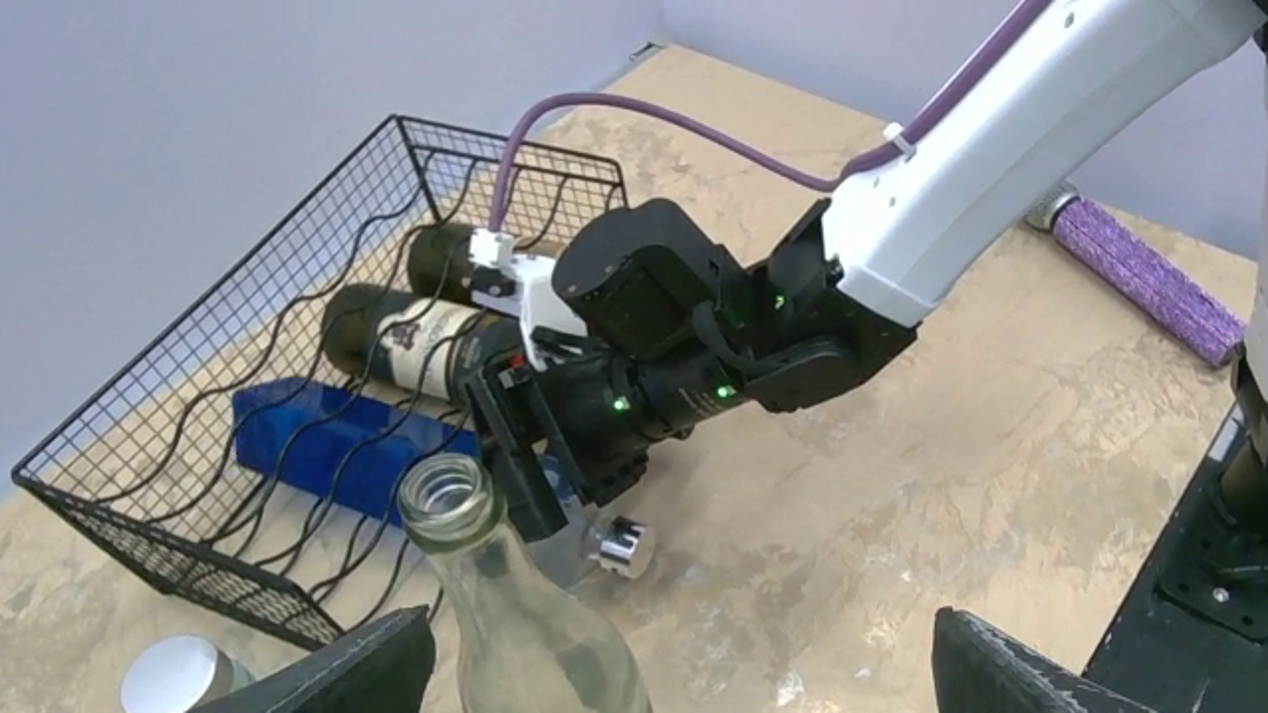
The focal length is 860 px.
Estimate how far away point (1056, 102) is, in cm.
31.2
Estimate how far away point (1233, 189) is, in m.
0.730
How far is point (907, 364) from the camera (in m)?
0.682
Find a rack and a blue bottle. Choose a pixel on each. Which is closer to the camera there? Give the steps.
Rack: pixel (141, 424), depth ≈ 68.0 cm
Blue bottle: pixel (336, 435), depth ≈ 57.1 cm
Depths: 57.1 < 68.0
Closer: blue bottle
